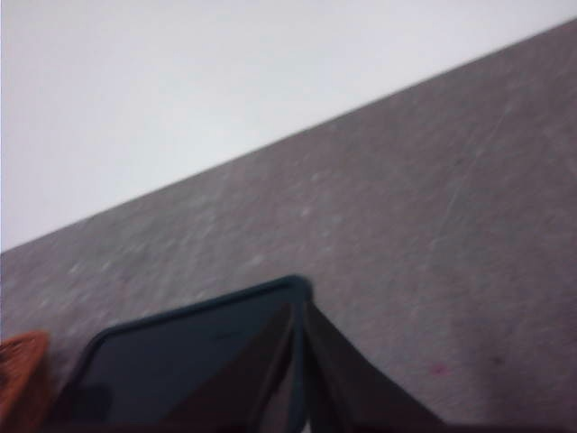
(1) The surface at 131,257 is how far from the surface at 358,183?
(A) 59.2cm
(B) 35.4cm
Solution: B
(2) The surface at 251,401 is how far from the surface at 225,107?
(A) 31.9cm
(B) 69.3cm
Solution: B
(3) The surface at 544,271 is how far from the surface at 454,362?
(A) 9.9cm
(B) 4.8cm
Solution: A
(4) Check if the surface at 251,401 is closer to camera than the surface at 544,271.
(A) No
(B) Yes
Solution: B
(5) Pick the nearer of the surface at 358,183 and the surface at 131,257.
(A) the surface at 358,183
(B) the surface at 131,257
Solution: A
